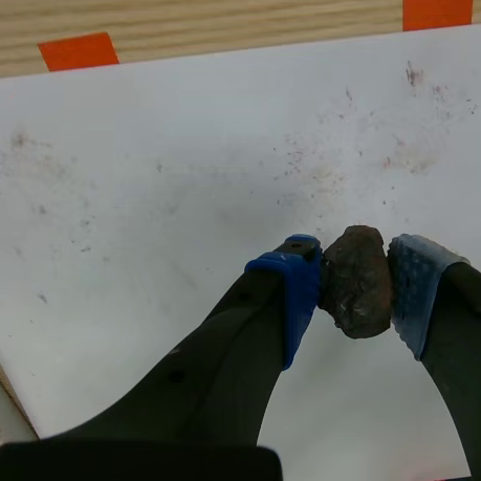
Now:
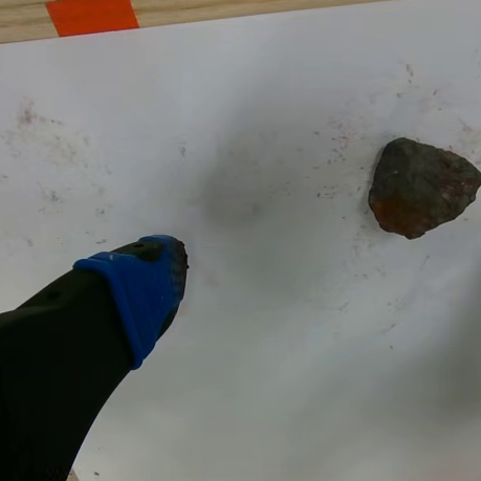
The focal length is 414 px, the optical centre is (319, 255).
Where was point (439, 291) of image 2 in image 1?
hidden
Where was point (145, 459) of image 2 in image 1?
hidden
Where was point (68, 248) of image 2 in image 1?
[55, 256]
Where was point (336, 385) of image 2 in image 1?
[304, 374]
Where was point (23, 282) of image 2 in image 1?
[12, 289]
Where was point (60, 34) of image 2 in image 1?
[50, 69]
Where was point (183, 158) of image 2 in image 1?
[160, 173]
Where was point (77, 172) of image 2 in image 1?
[64, 187]
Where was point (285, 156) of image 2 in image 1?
[248, 169]
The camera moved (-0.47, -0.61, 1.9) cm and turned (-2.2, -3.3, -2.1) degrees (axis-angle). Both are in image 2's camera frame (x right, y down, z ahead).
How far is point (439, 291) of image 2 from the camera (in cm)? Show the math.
In image 1: hidden, so can't triangulate
Estimated depth ≈ 13.8 cm
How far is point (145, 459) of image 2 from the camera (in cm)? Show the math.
In image 1: hidden, so can't triangulate
Estimated depth ≈ 17.9 cm
